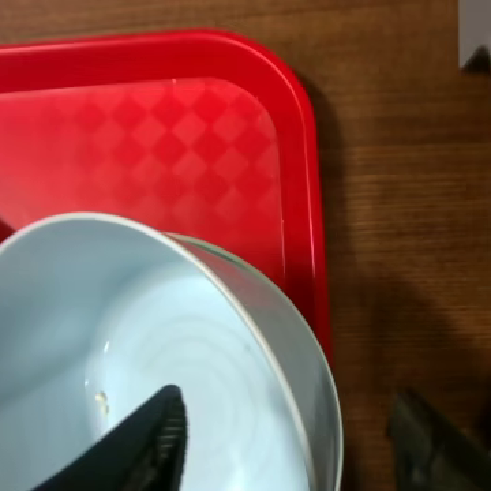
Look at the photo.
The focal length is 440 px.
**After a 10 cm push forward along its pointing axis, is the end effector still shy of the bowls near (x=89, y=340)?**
no

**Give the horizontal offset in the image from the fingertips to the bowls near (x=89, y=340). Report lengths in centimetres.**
7.5 cm to the left

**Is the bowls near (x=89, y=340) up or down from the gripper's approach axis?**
down

